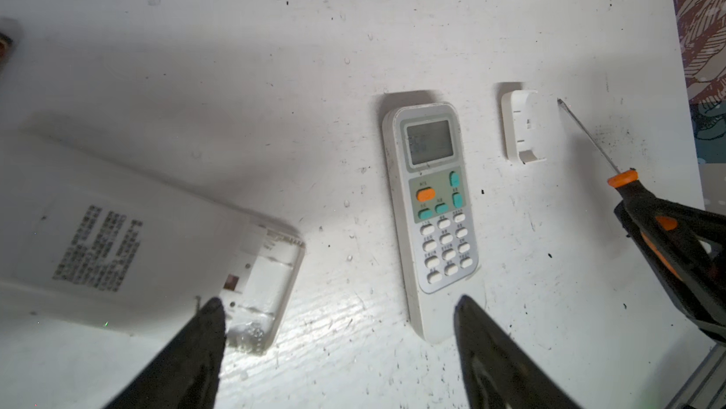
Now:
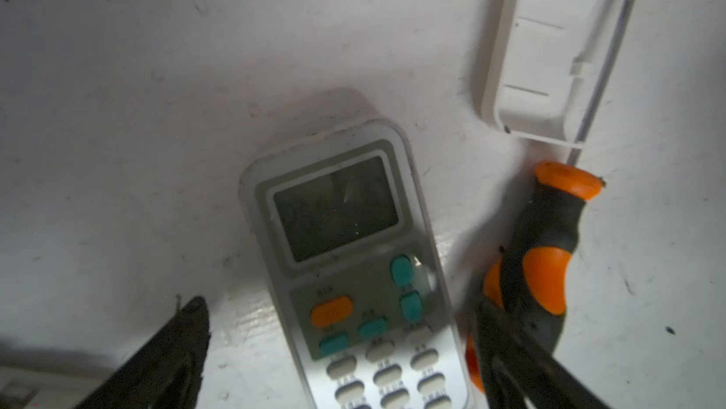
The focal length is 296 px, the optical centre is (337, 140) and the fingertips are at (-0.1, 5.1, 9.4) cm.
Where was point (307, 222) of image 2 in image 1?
[418, 145]
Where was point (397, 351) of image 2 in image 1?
[450, 225]
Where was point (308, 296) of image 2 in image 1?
[416, 185]
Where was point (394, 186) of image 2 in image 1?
[452, 136]
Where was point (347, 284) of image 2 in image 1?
[432, 182]
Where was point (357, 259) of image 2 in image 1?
[437, 169]
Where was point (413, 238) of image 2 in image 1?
[458, 164]
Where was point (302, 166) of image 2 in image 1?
[418, 116]
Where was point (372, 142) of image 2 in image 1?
[445, 113]
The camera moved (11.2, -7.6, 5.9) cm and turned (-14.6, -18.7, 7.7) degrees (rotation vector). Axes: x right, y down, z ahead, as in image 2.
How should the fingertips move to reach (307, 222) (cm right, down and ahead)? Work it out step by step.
Match in image 1: (418, 145)
Lens distortion: small
Corrected for the turn = (418, 145) rotated by (14.6, 18.7, -7.7) degrees = (537, 41)
Shift in x = 537 - 307 = 230 px
Pixels from centre = 537 - 337 = 200 px
Depth = (focal length * move right - pixels from centre * move ahead) / shift = (296 * 11.2 - 200 * 5.9) / 230 = (3315.2 - 1180) / 230 = 2135.2 / 230 = 9.3 cm
Right of the camera: about -0.9 cm
Down from the camera: about 2.4 cm
From the fingertips = (right, down, depth) - fingertips = (-0.9, 2.4, 9.3) - (-0.1, 5.1, 9.4) = (-0.8, -2.7, -0.1) cm
Is that point where the fingertips would close? no
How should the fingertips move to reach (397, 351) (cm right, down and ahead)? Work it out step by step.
Match in image 1: (450, 225)
Lens distortion: small
Corrected for the turn = (450, 225) rotated by (14.6, 18.7, -7.7) degrees = (582, 131)
Shift in y = 131 - 351 = -220 px
Pixels from centre = 131 - 140 = -9 px
Depth = (focal length * move down - pixels from centre * move ahead) / shift = (296 * (-7.6) - (-9) * 5.9) / (-220) = (-2249.6 - (-53.1)) / (-220) = -2196.5 / (-220) = 10.0 cm
Right of the camera: about 2.0 cm
Down from the camera: about 6.7 cm
From the fingertips = (right, down, depth) - fingertips = (2.0, 6.7, 10.0) - (-0.1, 5.1, 9.4) = (2.1, 1.6, 0.6) cm
Is that point where the fingertips would close? maybe
